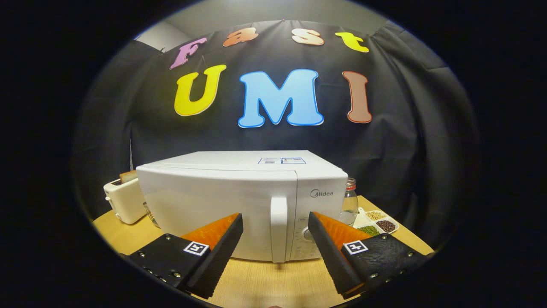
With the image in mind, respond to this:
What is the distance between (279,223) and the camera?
0.158m

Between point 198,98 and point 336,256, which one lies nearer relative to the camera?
point 336,256

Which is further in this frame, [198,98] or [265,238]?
[198,98]

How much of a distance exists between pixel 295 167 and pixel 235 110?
469 mm

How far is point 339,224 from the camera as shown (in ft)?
0.350

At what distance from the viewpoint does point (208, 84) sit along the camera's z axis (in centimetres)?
52.3

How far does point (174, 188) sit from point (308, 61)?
2.333 ft

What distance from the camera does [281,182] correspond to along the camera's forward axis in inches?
6.50

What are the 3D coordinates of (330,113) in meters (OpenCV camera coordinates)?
(0.211, -0.211, 0.504)

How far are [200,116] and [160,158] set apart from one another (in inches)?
14.38

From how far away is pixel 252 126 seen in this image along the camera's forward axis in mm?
541

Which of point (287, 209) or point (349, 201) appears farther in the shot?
point (349, 201)

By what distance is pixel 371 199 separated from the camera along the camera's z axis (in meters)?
0.531

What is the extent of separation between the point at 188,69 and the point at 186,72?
0.030 metres

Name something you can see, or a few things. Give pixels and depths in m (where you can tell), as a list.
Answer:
- clear glass jar [349, 201]
- cream plastic toaster [122, 201]
- closed white box-shaped microwave [222, 205]: 0.171 m

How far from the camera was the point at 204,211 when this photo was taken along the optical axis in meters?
0.175

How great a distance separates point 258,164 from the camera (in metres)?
0.223

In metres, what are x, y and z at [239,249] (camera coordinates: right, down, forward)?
(-0.070, 0.188, 0.197)
